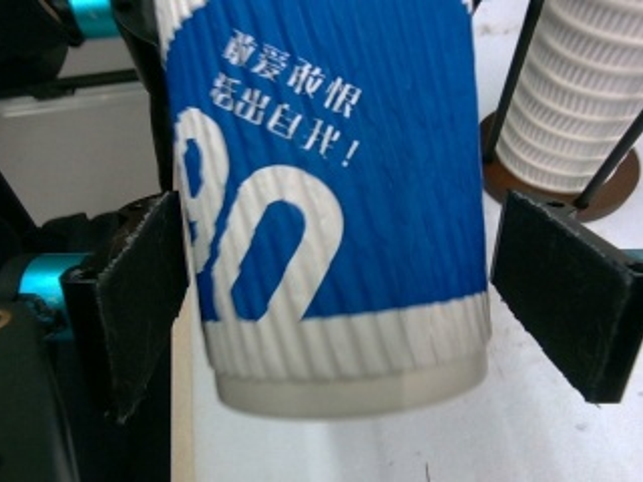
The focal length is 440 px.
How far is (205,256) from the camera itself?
0.275 ft

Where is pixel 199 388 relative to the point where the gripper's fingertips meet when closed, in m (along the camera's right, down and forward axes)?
(-0.071, 0.074, 0.122)

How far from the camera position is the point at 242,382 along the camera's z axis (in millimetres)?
99

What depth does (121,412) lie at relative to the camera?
0.075m

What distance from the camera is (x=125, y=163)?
1275 millimetres

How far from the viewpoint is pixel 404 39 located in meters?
0.090

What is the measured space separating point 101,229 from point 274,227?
0.364m

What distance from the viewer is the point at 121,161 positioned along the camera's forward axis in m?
1.280

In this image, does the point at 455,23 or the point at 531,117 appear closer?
the point at 455,23

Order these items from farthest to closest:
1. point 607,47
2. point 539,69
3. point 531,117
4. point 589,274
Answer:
point 531,117, point 539,69, point 607,47, point 589,274

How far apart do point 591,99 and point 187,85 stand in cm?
21.8

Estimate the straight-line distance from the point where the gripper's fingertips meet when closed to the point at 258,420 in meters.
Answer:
0.147

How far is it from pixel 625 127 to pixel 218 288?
0.805 ft

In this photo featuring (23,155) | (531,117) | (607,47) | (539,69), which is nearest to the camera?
(607,47)

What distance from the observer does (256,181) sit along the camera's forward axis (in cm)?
9.2

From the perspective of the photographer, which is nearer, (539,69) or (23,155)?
(539,69)

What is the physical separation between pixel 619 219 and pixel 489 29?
0.227 metres

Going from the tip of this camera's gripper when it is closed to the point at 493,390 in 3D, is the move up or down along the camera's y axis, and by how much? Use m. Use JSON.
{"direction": "down", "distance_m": 0.071}

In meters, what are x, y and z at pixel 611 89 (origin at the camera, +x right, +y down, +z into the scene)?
(0.143, -0.075, 0.220)

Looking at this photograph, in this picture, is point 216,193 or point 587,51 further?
point 587,51

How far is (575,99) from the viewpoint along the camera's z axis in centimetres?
23.2

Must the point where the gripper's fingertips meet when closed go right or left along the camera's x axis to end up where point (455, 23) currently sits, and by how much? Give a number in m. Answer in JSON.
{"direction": "right", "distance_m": 0.024}

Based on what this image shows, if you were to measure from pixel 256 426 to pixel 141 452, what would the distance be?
0.060 metres

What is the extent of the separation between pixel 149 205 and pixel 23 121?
5.561 feet

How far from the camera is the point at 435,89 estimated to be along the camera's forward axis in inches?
3.58

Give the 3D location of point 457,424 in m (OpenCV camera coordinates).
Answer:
(0.067, 0.092, 0.219)

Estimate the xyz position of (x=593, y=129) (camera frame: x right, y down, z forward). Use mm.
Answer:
(146, -60, 239)
